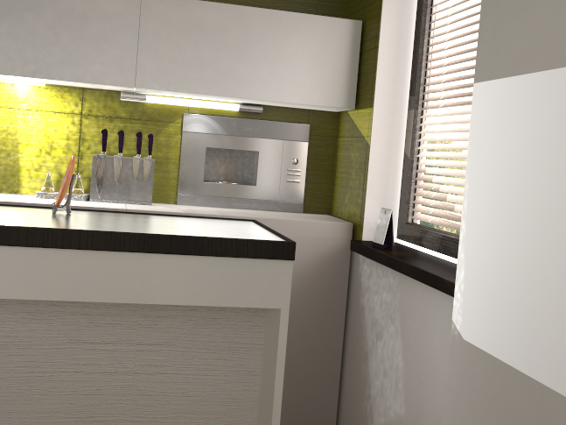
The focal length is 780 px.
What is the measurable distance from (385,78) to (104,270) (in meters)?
1.89

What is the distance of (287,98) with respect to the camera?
3702 millimetres

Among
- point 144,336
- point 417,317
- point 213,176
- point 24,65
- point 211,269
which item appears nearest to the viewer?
point 211,269

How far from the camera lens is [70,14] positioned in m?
3.46

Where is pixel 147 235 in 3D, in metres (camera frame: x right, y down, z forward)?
(-0.37, 0.06, 2.14)

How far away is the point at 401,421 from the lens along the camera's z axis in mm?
3010

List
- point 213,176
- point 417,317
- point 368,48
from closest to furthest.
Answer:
point 417,317 → point 368,48 → point 213,176

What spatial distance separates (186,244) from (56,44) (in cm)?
171

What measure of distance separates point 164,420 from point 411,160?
1690mm

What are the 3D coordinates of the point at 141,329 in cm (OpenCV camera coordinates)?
(-43, 36, 237)

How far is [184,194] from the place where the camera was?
3959 millimetres

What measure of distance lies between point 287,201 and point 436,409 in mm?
1630

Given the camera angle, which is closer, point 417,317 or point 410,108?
point 417,317

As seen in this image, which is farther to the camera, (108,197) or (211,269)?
(108,197)

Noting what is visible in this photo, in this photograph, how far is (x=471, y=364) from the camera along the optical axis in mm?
2236

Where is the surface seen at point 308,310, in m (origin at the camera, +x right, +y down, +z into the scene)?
(0.12, 0.46, 3.68)

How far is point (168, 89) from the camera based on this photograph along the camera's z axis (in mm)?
3579

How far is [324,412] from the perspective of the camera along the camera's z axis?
3746 millimetres

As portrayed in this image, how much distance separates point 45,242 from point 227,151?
1.97 meters

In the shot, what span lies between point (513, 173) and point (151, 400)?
1.27m

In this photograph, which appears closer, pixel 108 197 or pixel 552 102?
pixel 552 102

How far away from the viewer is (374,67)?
11.7 ft

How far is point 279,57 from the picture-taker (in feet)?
12.1
